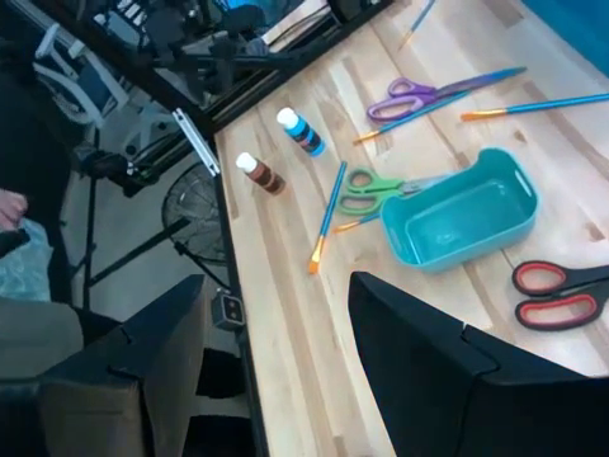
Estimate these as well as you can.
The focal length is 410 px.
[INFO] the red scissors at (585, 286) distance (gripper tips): 0.439 m.
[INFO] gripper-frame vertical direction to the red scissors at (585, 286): Down.
